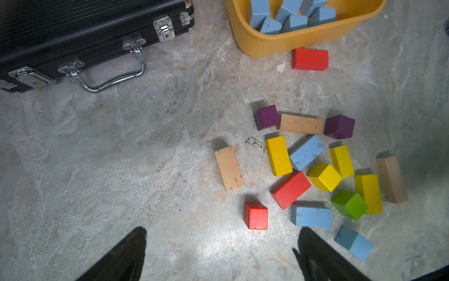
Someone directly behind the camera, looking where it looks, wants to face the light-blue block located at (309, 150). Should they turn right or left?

right

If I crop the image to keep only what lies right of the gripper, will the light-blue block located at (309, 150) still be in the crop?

yes

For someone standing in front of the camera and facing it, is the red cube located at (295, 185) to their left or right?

left

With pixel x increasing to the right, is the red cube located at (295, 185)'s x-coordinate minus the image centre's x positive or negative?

positive

